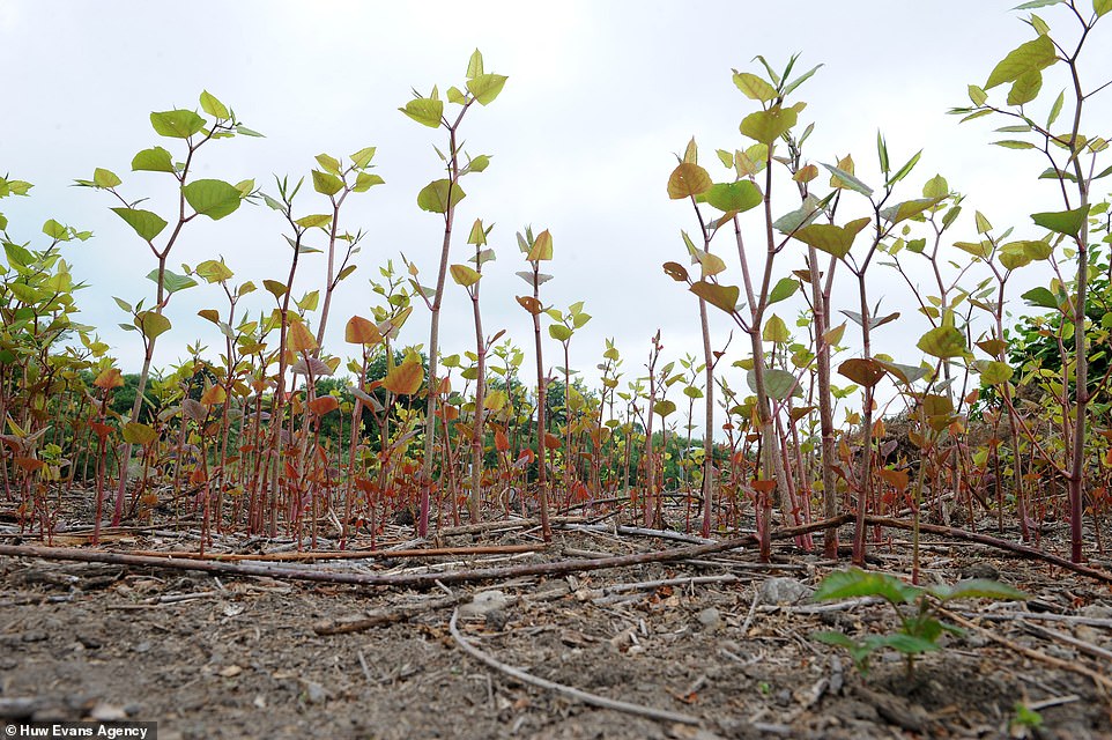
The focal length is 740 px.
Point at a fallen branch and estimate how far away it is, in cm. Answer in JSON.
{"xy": [566, 688], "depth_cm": 54.1}
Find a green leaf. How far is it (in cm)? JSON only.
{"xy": [865, 586], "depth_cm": 50.6}
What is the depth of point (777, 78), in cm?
73.8
